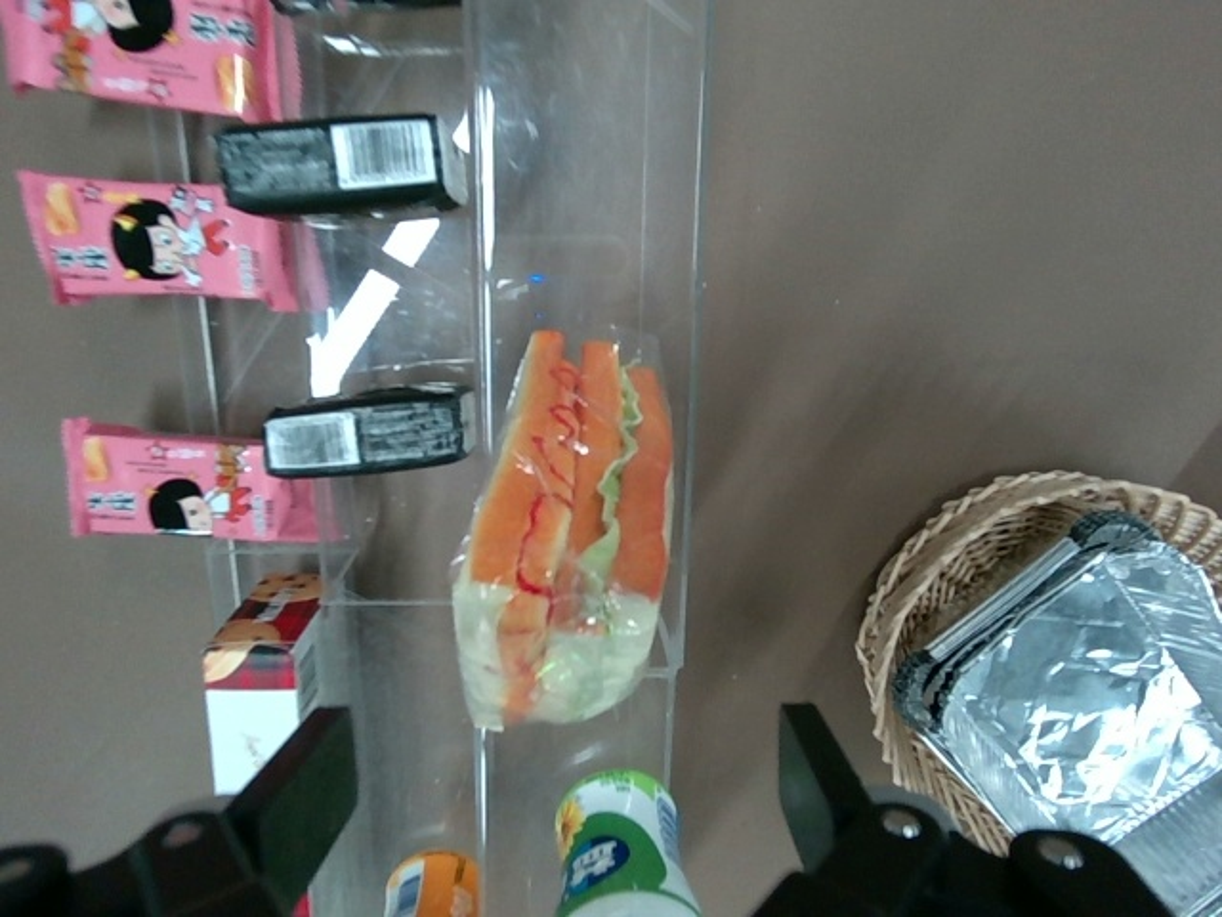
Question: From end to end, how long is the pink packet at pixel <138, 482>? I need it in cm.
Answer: around 11.5 centimeters

